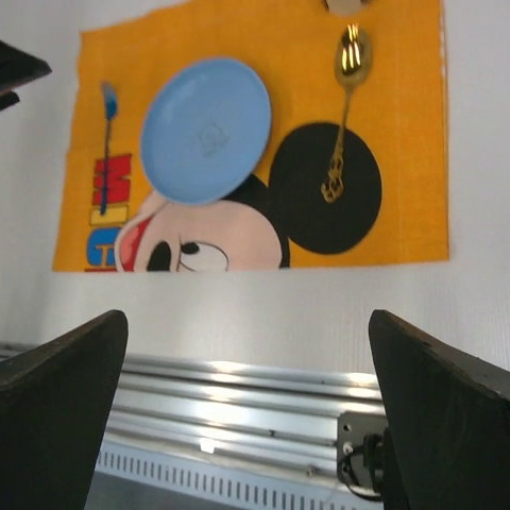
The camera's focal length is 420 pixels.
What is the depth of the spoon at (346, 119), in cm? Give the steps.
True size ≈ 19.9 cm
Edges: (338, 197), (357, 24)
Apparent size = √((357 − 338)² + (197 − 24)²) = 174 px
Distance = focal length × true size / apparent size = 420 × 19.9 / 174 = 48.0 cm
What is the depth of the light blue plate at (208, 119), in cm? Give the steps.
True size ≈ 19.8 cm
Edges: (166, 197), (246, 64)
Apparent size = √((246 − 166)² + (197 − 64)²) = 155 px
Distance = focal length × true size / apparent size = 420 × 19.8 / 155 = 53.7 cm
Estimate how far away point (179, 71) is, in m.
0.606
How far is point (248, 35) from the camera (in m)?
0.564
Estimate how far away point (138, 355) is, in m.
0.559
